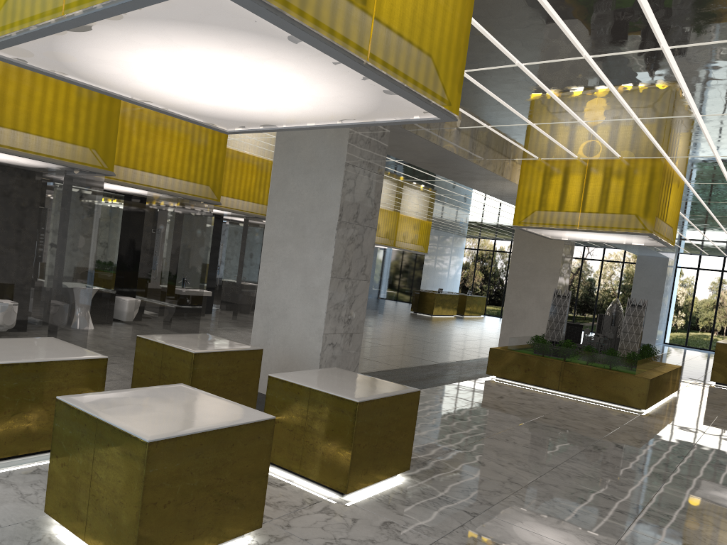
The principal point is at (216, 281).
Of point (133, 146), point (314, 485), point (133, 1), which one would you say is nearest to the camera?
point (133, 1)

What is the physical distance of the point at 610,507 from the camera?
7.59 m

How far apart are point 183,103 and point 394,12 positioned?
2553 mm

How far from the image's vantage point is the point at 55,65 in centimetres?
571

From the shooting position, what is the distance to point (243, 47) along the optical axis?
456 centimetres

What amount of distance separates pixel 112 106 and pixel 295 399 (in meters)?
7.80

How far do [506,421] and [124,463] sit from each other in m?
9.51

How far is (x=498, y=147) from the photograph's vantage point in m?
14.7

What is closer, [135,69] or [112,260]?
[135,69]

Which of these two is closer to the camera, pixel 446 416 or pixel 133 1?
pixel 133 1

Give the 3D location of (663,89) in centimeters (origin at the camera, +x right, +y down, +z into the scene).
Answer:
(691, -297, 934)

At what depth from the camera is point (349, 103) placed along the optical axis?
5.79 metres

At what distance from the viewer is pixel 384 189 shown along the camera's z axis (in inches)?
986

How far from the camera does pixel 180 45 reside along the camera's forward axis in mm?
4679

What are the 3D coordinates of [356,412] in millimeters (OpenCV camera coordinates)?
(1537, 1438, 6652)

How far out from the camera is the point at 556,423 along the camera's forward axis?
1201cm

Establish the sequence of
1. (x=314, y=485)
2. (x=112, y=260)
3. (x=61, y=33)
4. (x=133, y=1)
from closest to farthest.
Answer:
(x=133, y=1), (x=61, y=33), (x=314, y=485), (x=112, y=260)

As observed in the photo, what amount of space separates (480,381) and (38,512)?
1343 centimetres

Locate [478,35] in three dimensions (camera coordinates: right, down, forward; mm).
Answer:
(3543, -3318, 8148)

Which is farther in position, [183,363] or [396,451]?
[183,363]

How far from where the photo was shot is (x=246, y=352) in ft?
30.4

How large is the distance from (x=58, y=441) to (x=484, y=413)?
9.67 meters

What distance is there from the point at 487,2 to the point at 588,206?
9.74 meters
